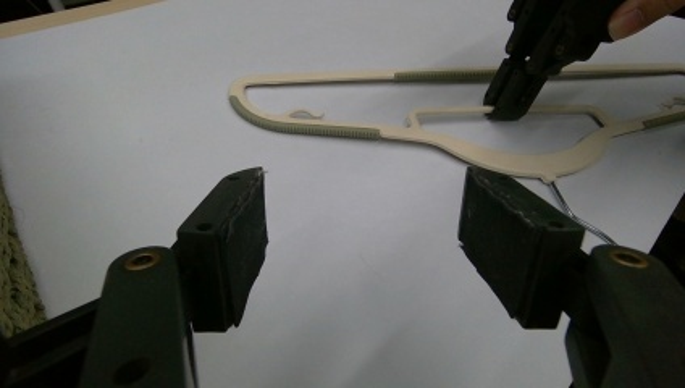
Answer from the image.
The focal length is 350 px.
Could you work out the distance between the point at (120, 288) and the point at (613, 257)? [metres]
I'd say 0.095 metres.
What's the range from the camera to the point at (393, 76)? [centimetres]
Depth: 29.5 centimetres.
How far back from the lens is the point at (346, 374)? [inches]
Somewhere near 5.7 inches.
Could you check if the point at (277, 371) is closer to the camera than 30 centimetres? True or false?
True.
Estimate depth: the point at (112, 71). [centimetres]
28.8 centimetres or so.
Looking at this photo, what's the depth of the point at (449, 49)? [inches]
13.4 inches or so.
